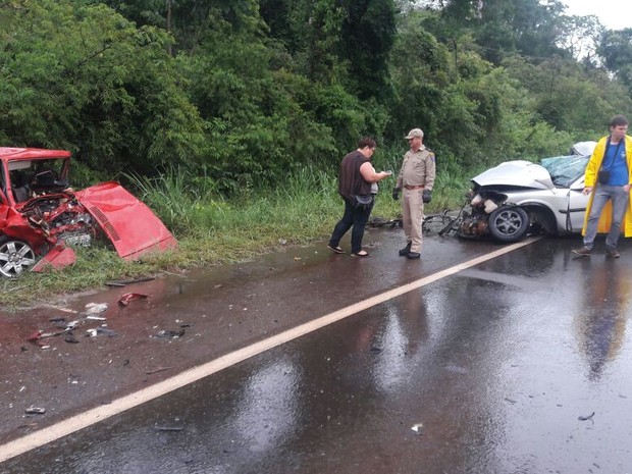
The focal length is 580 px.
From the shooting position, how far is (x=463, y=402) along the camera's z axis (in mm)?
3951

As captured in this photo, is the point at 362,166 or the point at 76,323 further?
the point at 362,166

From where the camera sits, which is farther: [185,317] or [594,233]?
[594,233]

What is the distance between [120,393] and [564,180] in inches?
311

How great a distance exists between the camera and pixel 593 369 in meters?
4.49

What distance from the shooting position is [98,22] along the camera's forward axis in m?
9.75

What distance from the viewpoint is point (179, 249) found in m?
7.94

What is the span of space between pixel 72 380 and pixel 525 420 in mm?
3157

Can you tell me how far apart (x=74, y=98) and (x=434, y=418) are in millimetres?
7551

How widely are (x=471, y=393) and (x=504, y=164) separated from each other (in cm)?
683

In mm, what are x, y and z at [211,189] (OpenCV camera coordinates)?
(-1904, -873, 10547)

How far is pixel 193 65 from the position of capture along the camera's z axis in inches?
453

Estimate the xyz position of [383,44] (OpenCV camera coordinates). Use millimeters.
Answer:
(1696, -4821, 14484)

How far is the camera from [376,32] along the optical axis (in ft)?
46.5

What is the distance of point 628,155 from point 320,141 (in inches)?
253

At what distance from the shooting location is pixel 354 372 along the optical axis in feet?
14.5

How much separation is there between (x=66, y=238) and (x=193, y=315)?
2594 mm

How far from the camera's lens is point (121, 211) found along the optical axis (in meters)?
7.69

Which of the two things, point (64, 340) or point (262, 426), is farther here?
point (64, 340)

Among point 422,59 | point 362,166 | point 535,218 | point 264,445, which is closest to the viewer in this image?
point 264,445

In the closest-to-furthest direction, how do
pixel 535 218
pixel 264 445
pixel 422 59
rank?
pixel 264 445 → pixel 535 218 → pixel 422 59

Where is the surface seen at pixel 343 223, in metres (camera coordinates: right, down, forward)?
(0.40, -0.19, 8.48)

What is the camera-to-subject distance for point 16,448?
334 centimetres
